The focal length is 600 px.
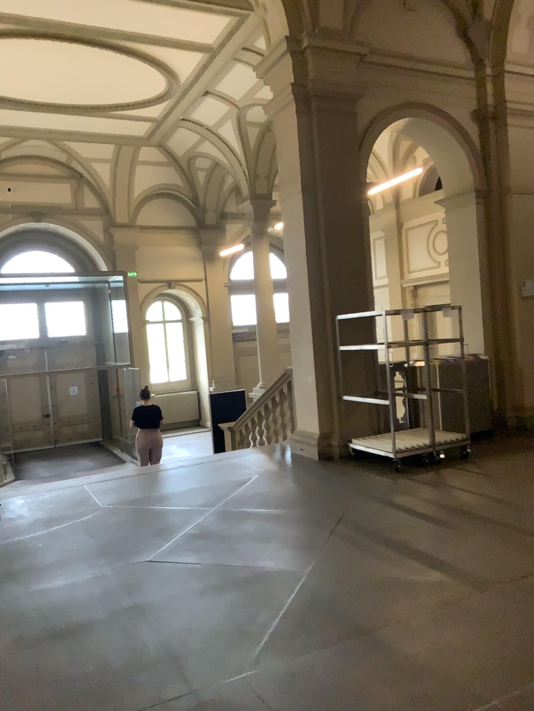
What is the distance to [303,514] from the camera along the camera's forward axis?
4781 mm

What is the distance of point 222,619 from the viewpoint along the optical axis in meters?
3.15

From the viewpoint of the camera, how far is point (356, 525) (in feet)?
14.5

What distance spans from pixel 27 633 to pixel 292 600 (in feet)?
4.67

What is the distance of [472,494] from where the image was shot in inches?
196

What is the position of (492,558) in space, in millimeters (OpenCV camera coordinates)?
(1389, 1271, 3689)

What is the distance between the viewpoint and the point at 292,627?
300cm

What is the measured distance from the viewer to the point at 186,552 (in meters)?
4.14

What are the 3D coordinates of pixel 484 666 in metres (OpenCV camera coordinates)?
(0.93, 1.35, 2.57)

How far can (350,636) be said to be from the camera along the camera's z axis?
2879mm

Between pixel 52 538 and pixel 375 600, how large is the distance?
8.69 ft

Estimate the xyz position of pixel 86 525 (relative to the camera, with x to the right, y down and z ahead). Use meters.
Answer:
(-1.50, 1.41, 4.90)

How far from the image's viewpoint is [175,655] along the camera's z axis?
2.83m

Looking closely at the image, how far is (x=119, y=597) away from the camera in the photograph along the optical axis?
11.6 ft
